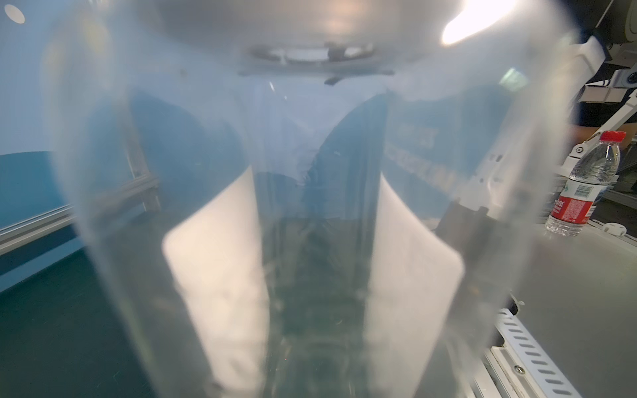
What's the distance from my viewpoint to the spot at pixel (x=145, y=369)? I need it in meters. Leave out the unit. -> 0.256
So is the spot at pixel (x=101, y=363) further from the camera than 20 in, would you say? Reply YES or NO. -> NO.
